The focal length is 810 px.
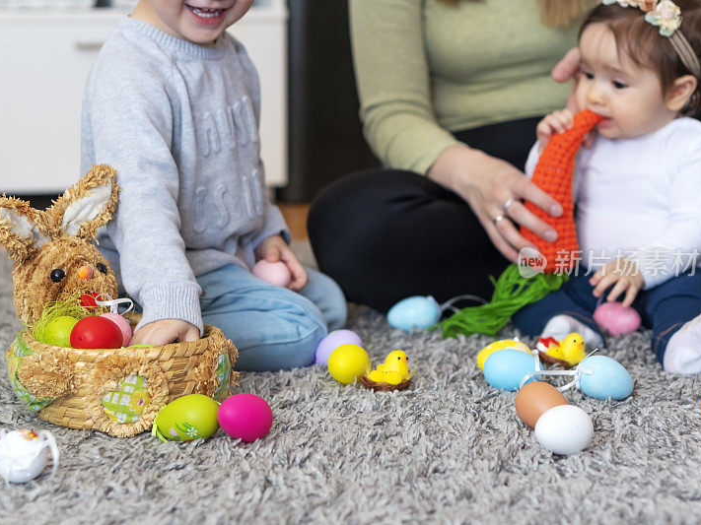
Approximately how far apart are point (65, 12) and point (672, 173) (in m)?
1.76

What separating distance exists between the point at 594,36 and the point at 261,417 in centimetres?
81

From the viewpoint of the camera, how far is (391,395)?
37.0 inches

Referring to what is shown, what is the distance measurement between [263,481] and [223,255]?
0.47 meters

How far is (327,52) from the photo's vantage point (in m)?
2.56

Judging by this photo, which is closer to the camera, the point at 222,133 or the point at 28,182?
the point at 222,133

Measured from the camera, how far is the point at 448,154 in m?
1.31

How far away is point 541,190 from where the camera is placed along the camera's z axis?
1.20m

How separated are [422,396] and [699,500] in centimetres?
33

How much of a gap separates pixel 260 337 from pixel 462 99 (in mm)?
661

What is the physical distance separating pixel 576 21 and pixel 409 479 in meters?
0.97

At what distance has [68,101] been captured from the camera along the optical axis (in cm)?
235

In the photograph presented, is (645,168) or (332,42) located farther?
(332,42)

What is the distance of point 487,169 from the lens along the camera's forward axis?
1.24 metres

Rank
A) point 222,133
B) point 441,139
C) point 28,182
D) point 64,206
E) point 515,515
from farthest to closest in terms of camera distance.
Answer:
point 28,182 > point 441,139 > point 222,133 > point 64,206 > point 515,515

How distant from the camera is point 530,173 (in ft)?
4.38

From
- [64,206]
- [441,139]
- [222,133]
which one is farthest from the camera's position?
[441,139]

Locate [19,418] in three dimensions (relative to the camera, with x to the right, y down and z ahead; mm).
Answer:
(-356, 167, 864)

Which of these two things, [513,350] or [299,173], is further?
[299,173]

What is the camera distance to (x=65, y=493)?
69cm

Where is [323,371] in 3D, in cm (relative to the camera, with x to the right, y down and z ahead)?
(-3, 14, 105)

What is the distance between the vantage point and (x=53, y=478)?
0.72 metres

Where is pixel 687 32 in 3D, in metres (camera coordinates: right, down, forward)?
(0.50, -0.34, 1.21)
